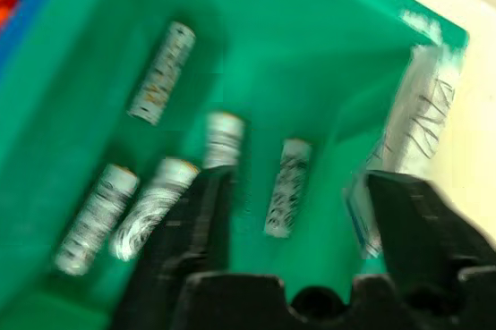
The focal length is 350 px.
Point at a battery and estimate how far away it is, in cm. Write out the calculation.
Position in the image: (106, 204)
Edges: (64, 272), (127, 169)
Size in pixels = √((127 - 64)² + (272 - 169)²) = 121 px
True size ≈ 5.7 cm
Distance from the camera = focal length × true size / size in pixels = 350 × 5.7 / 121 = 16.5 cm
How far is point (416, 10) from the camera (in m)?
0.131
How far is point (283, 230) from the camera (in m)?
0.200
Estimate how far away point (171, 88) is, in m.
0.186
